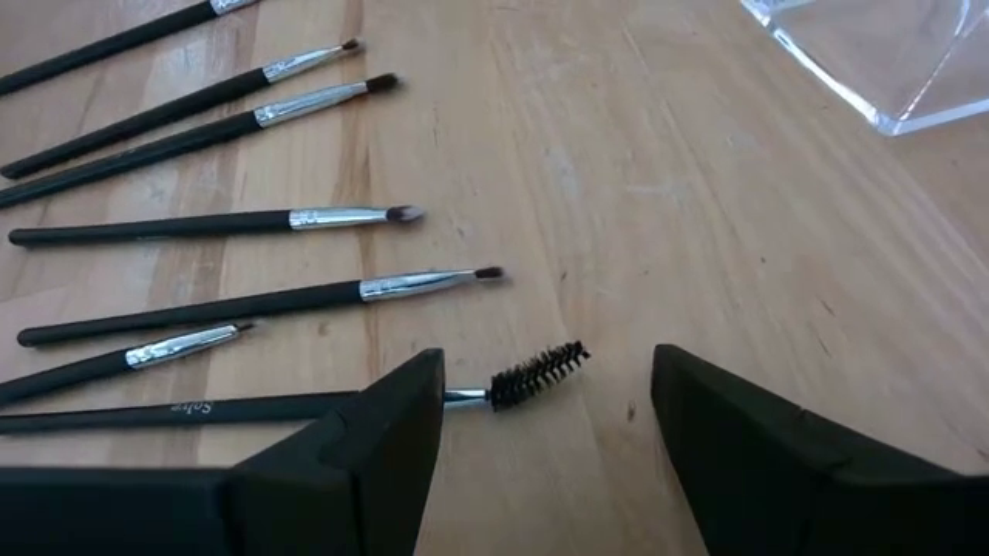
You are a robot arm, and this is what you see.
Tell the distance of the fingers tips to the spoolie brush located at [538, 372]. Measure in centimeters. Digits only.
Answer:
0.4
